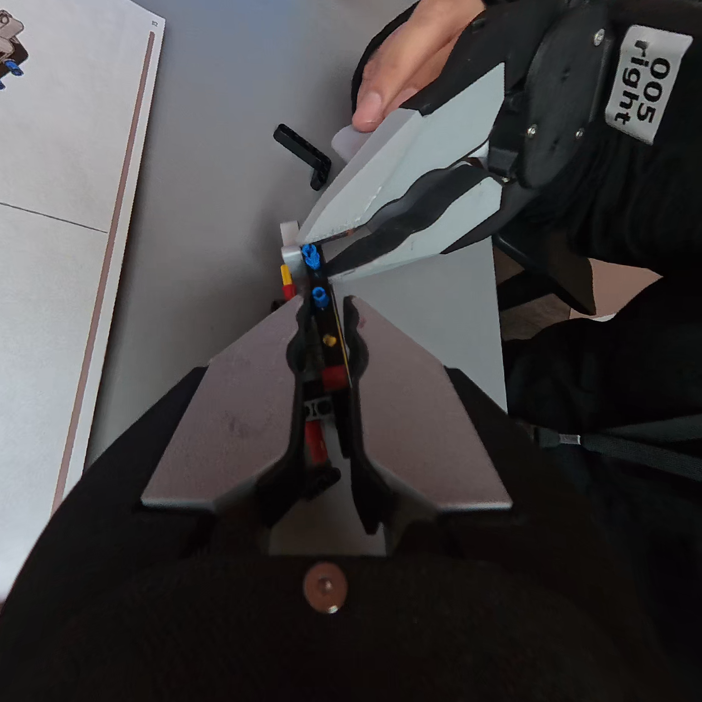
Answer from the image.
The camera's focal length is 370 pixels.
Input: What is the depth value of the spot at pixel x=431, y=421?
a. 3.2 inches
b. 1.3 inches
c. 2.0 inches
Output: a.
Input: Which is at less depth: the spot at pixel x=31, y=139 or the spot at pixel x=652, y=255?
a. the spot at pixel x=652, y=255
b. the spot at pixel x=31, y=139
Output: b.
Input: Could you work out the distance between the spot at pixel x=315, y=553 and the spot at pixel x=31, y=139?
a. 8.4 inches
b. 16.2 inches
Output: a.
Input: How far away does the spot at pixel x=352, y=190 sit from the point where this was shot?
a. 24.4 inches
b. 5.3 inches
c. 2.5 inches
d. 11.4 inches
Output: b.
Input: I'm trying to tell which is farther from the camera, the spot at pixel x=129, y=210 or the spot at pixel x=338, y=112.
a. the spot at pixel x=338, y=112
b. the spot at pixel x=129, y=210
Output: a.
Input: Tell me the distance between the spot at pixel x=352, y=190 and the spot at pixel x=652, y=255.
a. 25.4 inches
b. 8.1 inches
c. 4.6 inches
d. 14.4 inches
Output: d.
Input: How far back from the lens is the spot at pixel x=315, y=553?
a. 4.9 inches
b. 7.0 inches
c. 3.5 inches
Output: b.
